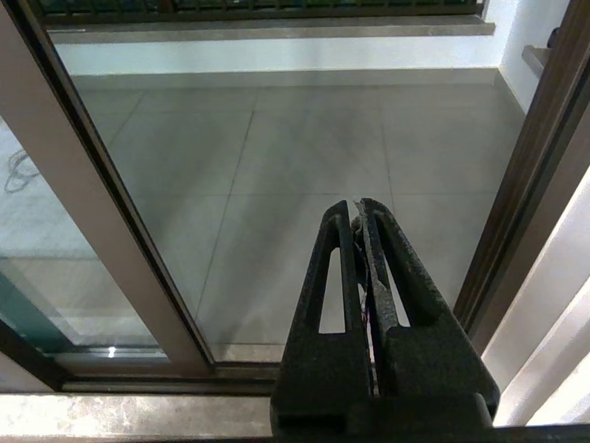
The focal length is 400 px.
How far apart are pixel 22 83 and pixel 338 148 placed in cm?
128.4

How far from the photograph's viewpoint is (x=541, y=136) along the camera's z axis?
0.466m

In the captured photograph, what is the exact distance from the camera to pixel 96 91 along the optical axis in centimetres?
209.9

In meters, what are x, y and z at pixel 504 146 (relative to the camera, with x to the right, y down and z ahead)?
(0.866, -0.311, 1.560)

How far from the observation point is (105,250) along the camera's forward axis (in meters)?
0.685

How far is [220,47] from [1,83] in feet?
5.479

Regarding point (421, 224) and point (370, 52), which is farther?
point (370, 52)

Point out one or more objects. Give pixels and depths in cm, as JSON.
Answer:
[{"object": "floor track", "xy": [175, 386], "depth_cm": 102.0}, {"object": "white wall", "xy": [290, 56], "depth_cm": 199.0}, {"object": "stile", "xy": [82, 184], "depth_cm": 57.9}]

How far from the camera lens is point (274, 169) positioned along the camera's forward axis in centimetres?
158.6

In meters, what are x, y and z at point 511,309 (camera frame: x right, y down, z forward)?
(0.353, 0.143, 0.615)

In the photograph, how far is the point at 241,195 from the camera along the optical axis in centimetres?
149.8

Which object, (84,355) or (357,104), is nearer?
(84,355)

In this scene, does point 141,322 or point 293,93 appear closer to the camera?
point 141,322

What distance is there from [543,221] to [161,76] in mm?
2060

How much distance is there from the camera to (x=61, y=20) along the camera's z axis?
1.993m

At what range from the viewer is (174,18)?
1969mm

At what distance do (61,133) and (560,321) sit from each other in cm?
68.9

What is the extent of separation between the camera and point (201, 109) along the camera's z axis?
191.7 centimetres
